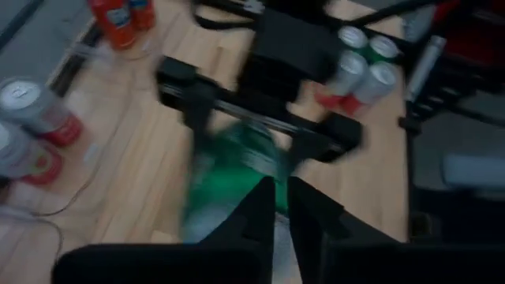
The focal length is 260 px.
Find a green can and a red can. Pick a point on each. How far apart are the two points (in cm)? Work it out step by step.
Green can: pixel (383, 50), depth ≈ 50.8 cm
Red can: pixel (111, 12), depth ≈ 46.0 cm
Gap in the image plane ≈ 52.0 cm
Depth gap = 50.8 - 46.0 = 4.8 cm
Total distance = √(gap in the image plane² + depth gap²) = √(52.0² + 4.8²) = 52.2 cm
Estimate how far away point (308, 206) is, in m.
0.076
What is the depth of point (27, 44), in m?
0.508
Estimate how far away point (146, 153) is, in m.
0.474
